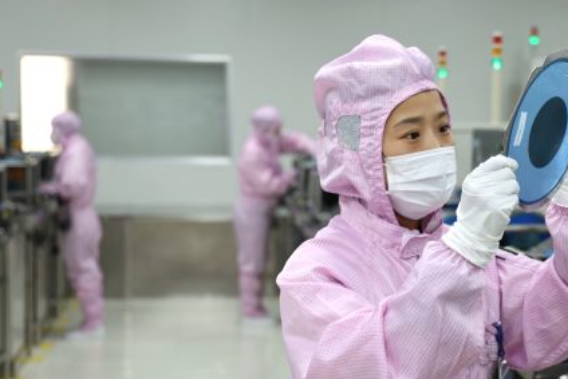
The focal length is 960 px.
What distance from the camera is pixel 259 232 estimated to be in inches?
265

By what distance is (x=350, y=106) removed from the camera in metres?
1.57

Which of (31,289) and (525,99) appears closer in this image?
(525,99)

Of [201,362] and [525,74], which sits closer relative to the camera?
[201,362]

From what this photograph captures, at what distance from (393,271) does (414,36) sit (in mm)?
6506

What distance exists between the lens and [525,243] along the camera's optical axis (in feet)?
10.9

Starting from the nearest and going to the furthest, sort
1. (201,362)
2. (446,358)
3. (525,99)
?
(446,358) → (525,99) → (201,362)

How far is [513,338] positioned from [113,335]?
200 inches

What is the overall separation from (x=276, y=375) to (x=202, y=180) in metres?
2.68

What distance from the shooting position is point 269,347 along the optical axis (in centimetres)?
608

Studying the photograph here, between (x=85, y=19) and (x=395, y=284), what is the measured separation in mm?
6575

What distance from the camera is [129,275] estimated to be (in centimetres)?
743

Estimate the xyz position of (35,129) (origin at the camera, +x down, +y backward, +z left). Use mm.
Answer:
(-491, -7930, 2023)

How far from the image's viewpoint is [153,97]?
308 inches

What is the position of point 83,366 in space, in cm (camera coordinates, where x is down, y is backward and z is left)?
(103, -565, 117)

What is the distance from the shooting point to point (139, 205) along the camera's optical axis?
25.4 feet

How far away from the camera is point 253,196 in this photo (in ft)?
22.1

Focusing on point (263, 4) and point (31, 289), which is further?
point (263, 4)

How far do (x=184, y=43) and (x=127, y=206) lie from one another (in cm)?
138

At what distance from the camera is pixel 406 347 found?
1.28 m

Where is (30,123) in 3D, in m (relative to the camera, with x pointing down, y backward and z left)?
(-0.53, -7.88, 2.05)

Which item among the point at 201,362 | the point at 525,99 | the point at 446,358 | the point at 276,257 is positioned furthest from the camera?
the point at 276,257

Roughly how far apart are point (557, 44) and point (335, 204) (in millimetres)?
3606
